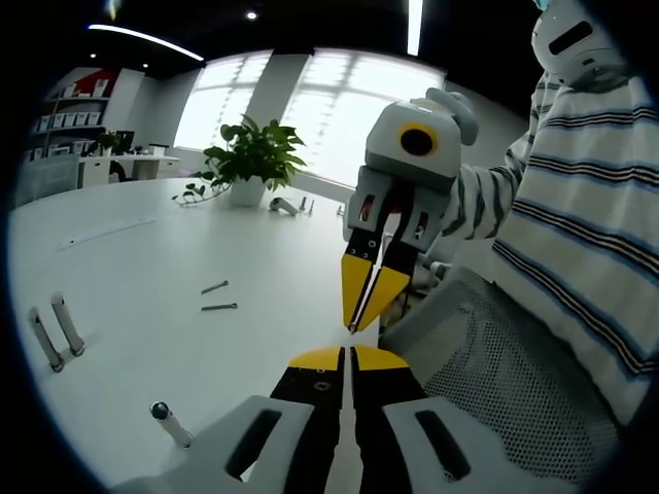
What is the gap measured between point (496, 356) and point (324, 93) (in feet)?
9.414

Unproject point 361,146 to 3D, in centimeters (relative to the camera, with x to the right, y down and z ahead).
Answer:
(21.0, -118.0, 226.6)

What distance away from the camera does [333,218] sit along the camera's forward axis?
1.077 m

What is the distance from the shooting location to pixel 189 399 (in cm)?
12.1

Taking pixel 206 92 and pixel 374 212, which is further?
pixel 206 92

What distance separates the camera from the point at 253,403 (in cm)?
5.3

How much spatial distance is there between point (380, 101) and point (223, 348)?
105.92 inches

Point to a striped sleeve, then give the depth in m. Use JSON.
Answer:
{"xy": [480, 203], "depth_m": 0.257}

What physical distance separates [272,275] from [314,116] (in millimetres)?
2511

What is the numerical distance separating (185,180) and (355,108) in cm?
202.8

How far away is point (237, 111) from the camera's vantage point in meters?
2.504

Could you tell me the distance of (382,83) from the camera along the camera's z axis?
2003mm

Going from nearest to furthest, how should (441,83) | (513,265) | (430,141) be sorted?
1. (430,141)
2. (513,265)
3. (441,83)

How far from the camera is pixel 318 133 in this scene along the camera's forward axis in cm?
230.0

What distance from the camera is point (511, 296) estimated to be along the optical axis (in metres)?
0.170

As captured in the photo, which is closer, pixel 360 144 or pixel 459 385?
pixel 459 385

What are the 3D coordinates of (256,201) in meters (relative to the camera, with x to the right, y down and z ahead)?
(-0.346, -0.200, 0.812)

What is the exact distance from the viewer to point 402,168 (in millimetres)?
159
